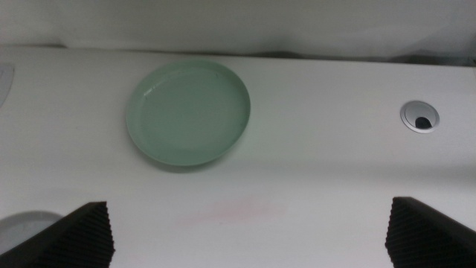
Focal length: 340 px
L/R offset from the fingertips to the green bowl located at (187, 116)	Left by 89mm.
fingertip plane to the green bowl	411mm.
